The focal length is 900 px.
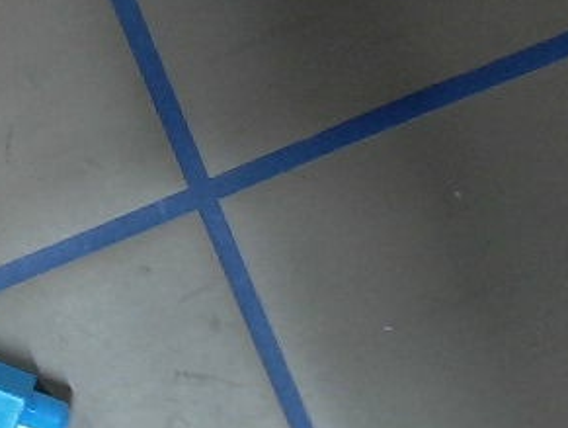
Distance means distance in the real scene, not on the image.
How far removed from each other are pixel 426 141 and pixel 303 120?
55 mm

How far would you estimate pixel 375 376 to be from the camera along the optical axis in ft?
1.368

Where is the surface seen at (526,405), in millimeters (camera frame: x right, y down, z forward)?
(113, 90, 426)

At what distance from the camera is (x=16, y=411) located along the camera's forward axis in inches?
14.49

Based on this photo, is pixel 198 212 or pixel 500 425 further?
pixel 500 425

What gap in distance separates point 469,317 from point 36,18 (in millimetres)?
231

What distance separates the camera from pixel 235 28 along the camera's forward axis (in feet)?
1.277

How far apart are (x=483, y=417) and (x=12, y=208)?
23.6 centimetres

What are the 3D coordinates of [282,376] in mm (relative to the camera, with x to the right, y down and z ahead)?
(-1, 75, 413)

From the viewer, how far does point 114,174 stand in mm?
393

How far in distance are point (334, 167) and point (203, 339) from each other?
9.7cm

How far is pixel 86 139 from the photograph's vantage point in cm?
38.9

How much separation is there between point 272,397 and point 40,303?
114mm

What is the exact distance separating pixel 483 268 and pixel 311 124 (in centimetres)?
10.2

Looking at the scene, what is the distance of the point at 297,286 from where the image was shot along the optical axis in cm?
40.8

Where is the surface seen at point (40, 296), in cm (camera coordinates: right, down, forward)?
(-10.9, 3.6, 39.6)

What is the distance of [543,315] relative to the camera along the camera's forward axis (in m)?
0.420

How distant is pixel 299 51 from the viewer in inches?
15.48

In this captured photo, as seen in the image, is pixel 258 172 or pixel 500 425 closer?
pixel 258 172

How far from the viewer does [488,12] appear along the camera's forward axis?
398mm

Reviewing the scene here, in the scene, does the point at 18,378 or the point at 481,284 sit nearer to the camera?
the point at 18,378
